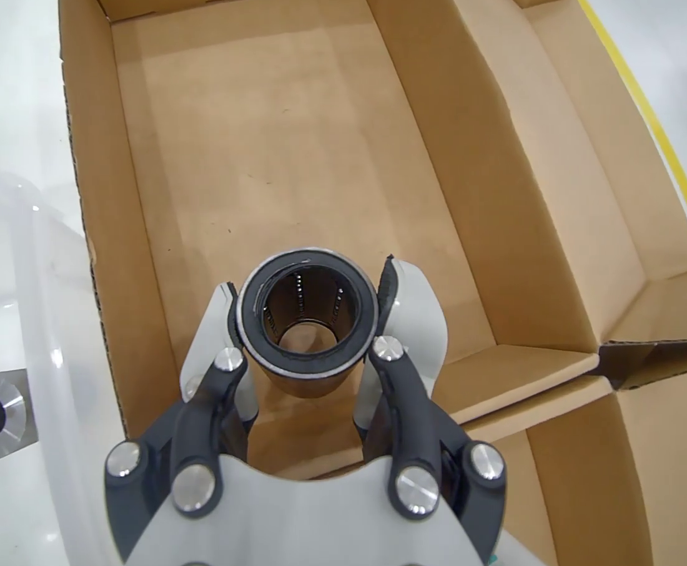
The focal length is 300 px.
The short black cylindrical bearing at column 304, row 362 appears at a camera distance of 9.7 centimetres.
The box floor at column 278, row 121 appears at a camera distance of 20.7 centimetres.
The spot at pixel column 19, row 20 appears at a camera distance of 18.5 centimetres.
